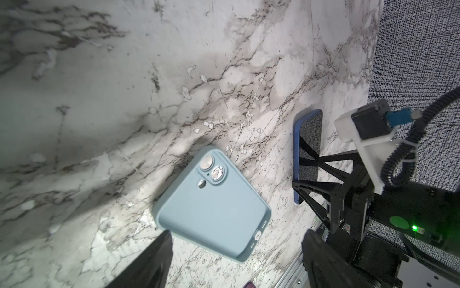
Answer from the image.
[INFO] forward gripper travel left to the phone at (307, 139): 16.2 centimeters.
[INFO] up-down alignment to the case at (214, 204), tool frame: Down: 3.4 centimeters.
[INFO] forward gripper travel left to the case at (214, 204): 6.1 centimeters.
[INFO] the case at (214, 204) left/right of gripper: Left.
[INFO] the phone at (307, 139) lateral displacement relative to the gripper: Right: 11.2 centimeters.
